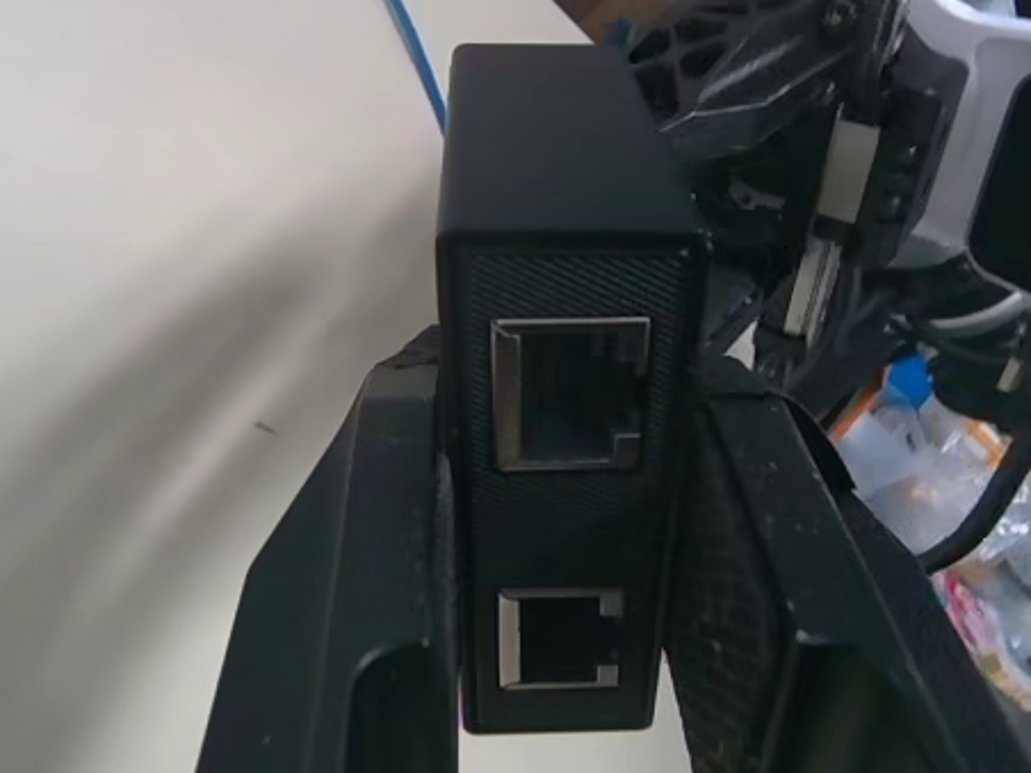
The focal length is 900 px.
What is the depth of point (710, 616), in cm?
7.0
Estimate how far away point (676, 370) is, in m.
0.073
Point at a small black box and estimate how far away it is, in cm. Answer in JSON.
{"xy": [571, 238], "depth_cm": 6.9}
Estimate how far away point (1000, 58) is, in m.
0.156
